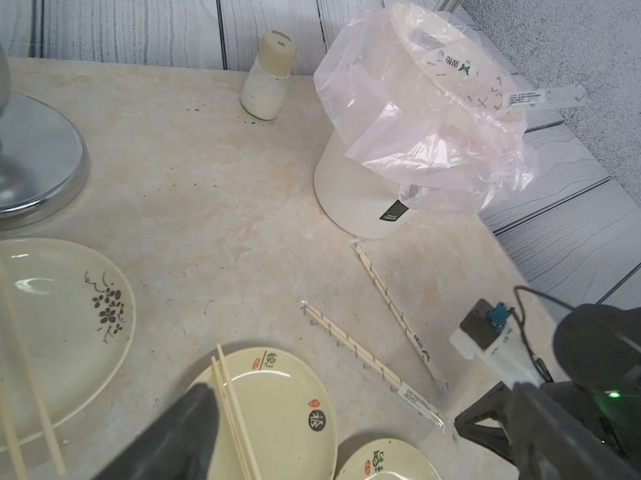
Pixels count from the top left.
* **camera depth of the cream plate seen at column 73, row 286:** 28.9 centimeters.
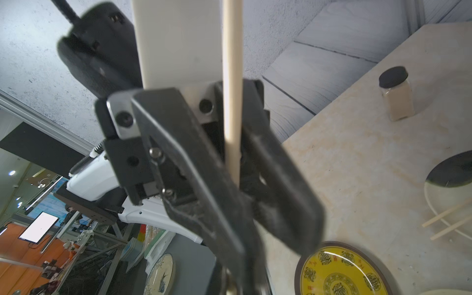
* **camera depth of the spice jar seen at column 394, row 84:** 32.7 centimeters.
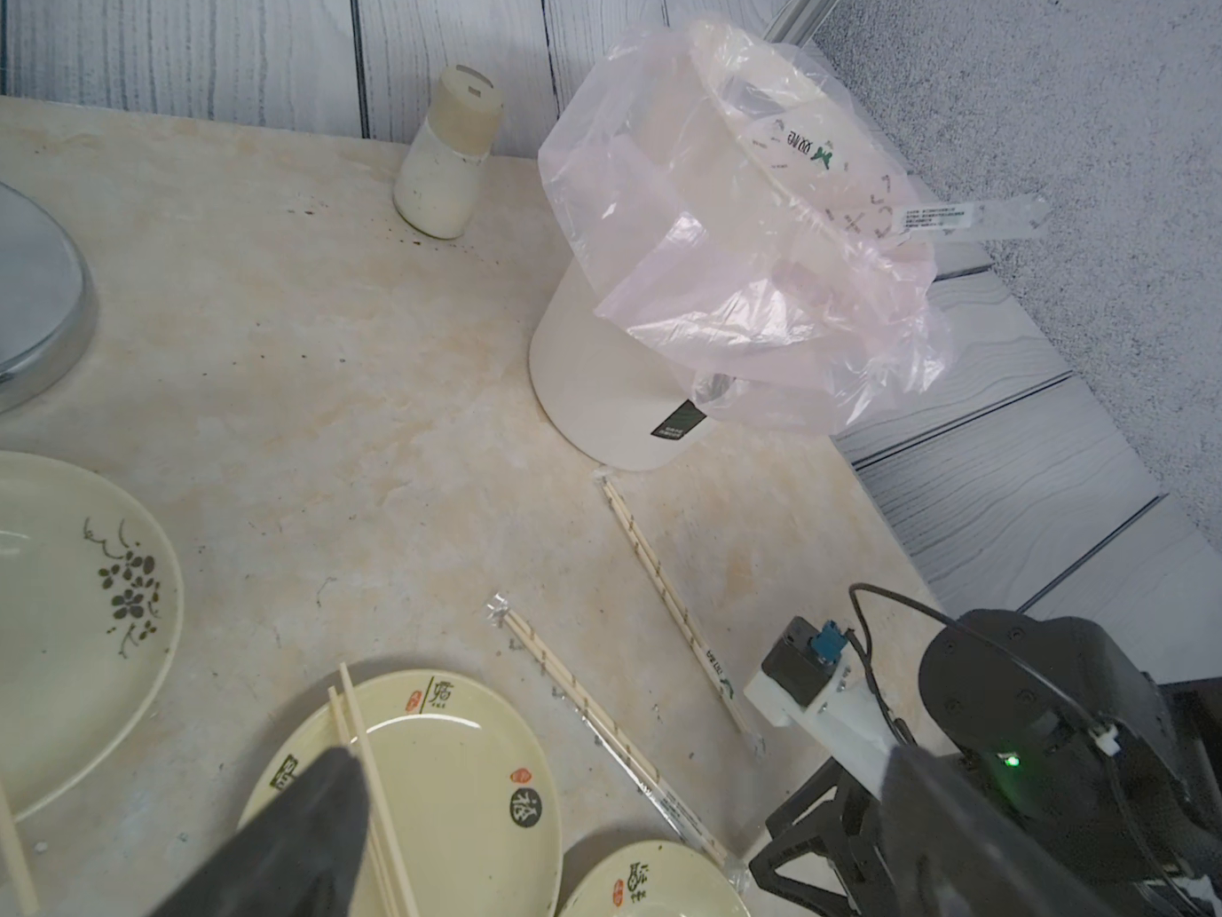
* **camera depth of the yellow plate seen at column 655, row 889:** 32.7 centimeters.
